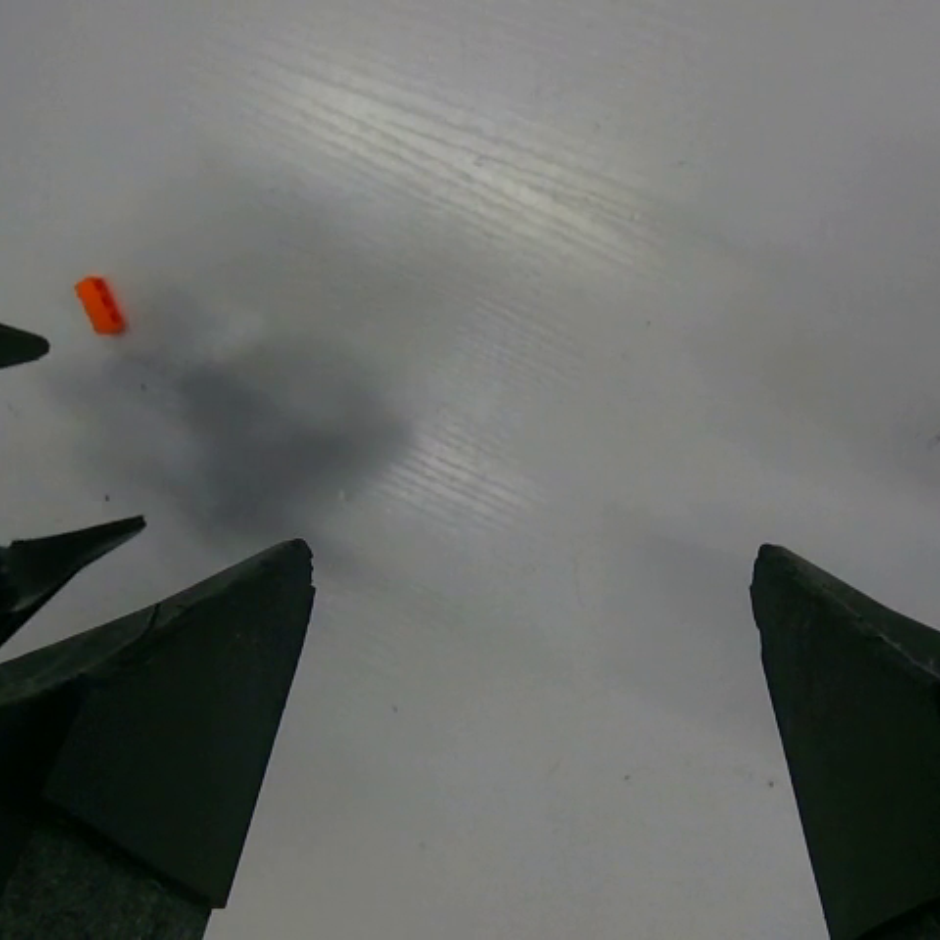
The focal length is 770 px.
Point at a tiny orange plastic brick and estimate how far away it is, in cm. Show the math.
Position in the image: (94, 292)
Edge pixels: (86, 278), (114, 334)
Size in the image = √((114 - 86)² + (334 - 278)²) = 63 px
True size ≈ 2.7 cm
Distance = focal length × true size / size in the image = 770 × 2.7 / 63 = 33.0 cm
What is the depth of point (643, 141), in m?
0.276
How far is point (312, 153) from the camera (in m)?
0.306
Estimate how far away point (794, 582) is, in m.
0.123
